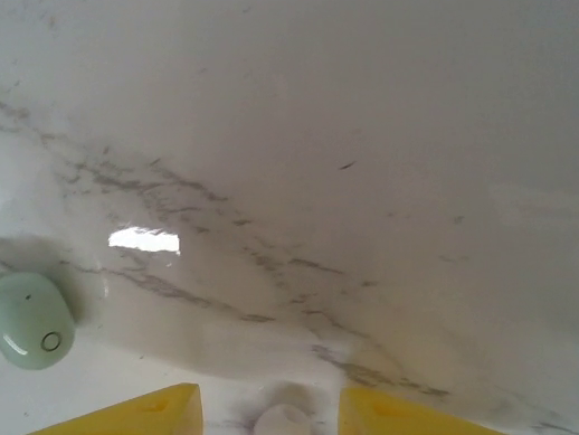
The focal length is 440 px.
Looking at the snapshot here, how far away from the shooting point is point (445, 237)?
0.250ft

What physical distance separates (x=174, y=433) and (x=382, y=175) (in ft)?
0.179

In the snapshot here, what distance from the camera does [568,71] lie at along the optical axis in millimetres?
63

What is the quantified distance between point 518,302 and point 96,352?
9.1cm

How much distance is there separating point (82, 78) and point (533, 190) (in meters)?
0.077

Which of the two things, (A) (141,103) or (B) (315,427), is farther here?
(B) (315,427)

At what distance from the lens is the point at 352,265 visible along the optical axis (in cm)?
8.1

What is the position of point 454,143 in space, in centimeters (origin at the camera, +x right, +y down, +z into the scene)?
(2.6, -1.1, 7.0)

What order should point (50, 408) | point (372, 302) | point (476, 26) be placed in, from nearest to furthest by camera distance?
point (476, 26) < point (372, 302) < point (50, 408)

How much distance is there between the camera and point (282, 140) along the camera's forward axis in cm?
7.4

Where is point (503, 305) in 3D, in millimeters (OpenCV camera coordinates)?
(39, 16, 80)

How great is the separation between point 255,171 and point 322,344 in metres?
0.039

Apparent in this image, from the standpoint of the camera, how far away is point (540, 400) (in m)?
0.087

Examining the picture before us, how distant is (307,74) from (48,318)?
0.070m

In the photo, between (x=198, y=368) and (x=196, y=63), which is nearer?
(x=196, y=63)

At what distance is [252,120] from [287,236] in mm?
22

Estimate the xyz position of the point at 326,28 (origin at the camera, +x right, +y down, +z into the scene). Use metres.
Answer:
(0.005, -0.028, 0.066)

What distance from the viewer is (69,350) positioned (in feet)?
0.303

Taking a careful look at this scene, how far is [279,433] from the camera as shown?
9.5 cm

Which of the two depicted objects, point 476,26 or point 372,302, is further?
point 372,302

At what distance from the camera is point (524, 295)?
0.078 metres

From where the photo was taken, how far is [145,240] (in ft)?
0.282

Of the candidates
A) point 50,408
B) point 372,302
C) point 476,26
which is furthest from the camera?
point 50,408
